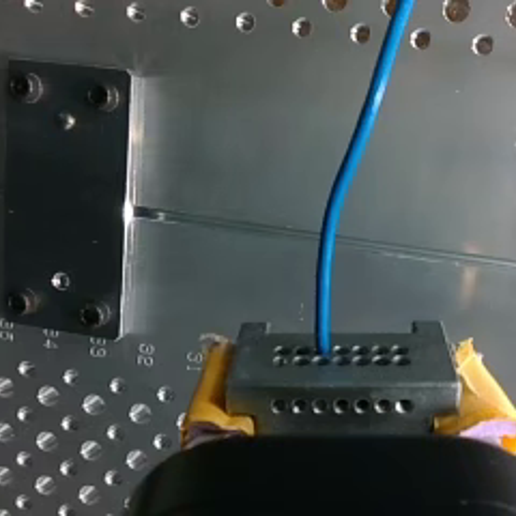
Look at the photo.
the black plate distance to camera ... 9.5 inches
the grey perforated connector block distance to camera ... 4.6 inches
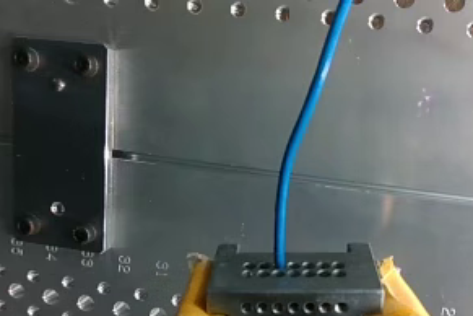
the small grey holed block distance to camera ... 4.7 inches
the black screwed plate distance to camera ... 9.3 inches
